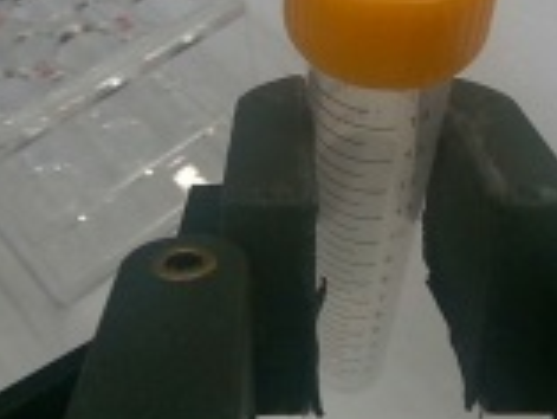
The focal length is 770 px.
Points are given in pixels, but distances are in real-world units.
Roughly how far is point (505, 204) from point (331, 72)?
0.021 metres

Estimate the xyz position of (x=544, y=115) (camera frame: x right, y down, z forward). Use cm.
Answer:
(9.3, -3.3, 26.4)

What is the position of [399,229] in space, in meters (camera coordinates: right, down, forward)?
(0.015, 0.002, 0.096)

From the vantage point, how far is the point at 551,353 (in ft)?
0.267

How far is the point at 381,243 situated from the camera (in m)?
0.098

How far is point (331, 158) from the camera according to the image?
85 mm

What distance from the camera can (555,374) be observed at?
0.082 metres

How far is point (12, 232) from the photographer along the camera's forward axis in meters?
0.250

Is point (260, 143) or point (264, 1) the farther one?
point (264, 1)

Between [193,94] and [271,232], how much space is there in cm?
20.8

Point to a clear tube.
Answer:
(370,243)

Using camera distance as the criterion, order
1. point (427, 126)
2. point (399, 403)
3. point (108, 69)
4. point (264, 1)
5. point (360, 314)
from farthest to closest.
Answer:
point (264, 1)
point (399, 403)
point (108, 69)
point (360, 314)
point (427, 126)

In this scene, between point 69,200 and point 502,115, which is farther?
point 69,200

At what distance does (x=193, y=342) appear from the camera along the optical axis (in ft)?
0.208

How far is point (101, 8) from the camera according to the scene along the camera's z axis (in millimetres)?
206

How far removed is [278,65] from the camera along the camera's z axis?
28.4cm

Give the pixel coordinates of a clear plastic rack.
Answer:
(69, 83)

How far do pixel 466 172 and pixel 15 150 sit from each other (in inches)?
5.05
